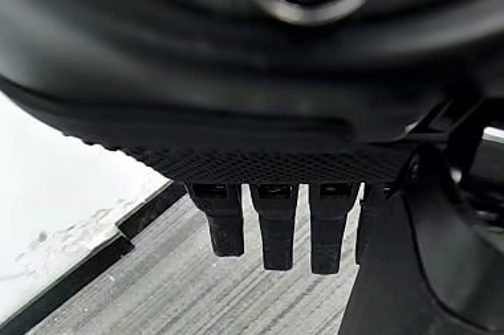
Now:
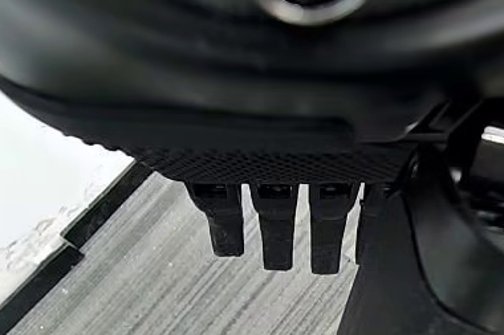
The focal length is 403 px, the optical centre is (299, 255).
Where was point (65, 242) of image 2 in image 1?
[118, 232]
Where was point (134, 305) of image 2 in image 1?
[174, 299]
